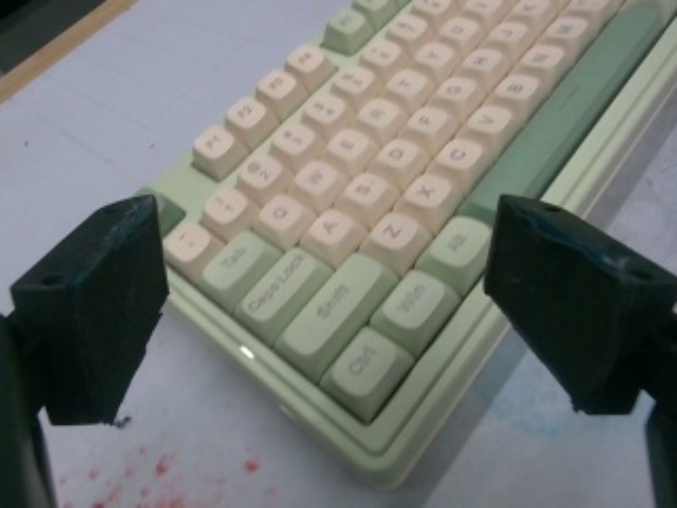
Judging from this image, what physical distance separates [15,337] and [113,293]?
0.016 m

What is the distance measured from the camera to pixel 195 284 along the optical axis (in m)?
0.158

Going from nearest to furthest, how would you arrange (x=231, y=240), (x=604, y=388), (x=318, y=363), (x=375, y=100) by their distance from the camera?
1. (x=604, y=388)
2. (x=318, y=363)
3. (x=231, y=240)
4. (x=375, y=100)

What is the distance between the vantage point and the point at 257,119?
0.184 m

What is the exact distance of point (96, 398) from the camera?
2.88 inches

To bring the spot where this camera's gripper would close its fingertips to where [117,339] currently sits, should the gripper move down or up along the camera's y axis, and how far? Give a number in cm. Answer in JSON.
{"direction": "down", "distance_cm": 2.0}

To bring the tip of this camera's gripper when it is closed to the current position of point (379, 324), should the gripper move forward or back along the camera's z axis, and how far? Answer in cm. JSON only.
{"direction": "forward", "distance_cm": 2.7}

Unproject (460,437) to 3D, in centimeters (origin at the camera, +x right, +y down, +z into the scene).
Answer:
(3.6, 5.4, 13.9)

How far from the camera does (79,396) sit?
2.85 inches

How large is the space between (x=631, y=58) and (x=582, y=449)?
0.138m

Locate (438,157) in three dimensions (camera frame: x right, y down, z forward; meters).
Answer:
(0.034, -0.033, 0.162)

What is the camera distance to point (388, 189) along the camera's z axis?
0.159m

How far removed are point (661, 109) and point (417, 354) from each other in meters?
0.148

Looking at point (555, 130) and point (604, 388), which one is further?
point (555, 130)

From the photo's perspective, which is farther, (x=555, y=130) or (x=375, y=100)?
(x=375, y=100)

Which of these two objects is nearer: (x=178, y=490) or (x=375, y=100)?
(x=178, y=490)

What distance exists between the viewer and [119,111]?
0.282 metres

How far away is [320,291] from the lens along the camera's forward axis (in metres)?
0.142

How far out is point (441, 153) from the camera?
6.40 inches

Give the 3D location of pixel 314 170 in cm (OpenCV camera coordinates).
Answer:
(-0.9, -3.1, 16.9)

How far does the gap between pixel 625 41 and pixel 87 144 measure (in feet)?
0.901

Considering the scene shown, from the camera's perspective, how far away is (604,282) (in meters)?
0.077

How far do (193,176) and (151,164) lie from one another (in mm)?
75

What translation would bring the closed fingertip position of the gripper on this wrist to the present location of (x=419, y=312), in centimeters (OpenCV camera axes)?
(2.6, 2.1, 2.4)

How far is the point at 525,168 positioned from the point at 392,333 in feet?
0.233

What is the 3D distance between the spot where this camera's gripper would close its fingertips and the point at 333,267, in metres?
0.044

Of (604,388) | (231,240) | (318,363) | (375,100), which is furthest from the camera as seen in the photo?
(375,100)
